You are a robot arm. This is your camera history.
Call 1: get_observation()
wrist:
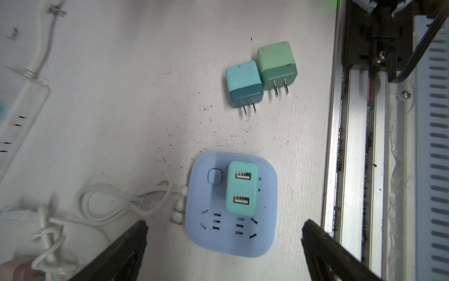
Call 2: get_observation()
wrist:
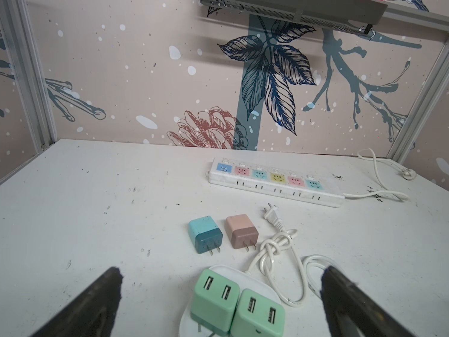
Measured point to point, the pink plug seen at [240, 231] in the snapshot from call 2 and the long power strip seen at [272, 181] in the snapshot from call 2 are 17 centimeters apart.
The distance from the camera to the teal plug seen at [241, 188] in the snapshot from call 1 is 13 centimeters.
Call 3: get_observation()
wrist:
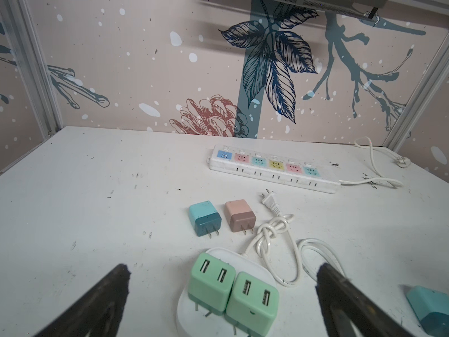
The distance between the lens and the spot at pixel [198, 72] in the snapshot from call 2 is 57 centimeters.
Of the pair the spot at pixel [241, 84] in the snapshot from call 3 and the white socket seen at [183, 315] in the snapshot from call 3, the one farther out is the spot at pixel [241, 84] in the snapshot from call 3.
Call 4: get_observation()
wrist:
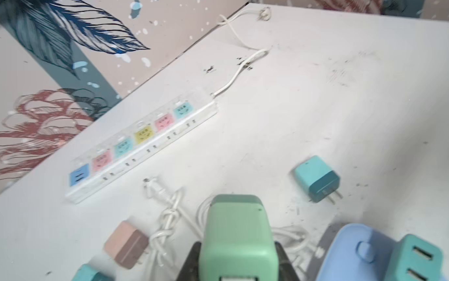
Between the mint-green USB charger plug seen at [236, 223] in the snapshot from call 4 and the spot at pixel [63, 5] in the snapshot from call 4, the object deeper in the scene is the spot at pixel [63, 5] in the snapshot from call 4.
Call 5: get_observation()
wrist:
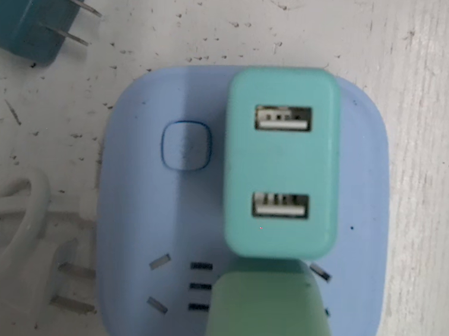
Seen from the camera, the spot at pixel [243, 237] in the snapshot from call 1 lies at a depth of 16 centimeters.
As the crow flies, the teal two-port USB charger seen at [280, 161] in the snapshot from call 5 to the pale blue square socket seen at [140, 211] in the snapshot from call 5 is 6 centimeters.
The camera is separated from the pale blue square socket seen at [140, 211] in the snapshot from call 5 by 14 centimeters.
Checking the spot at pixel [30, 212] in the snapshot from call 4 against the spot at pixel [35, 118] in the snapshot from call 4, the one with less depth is the spot at pixel [30, 212] in the snapshot from call 4.
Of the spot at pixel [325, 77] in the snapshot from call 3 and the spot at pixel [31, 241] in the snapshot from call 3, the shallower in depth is the spot at pixel [31, 241] in the snapshot from call 3.
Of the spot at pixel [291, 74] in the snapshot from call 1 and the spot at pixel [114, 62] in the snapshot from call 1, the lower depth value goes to the spot at pixel [291, 74] in the snapshot from call 1.
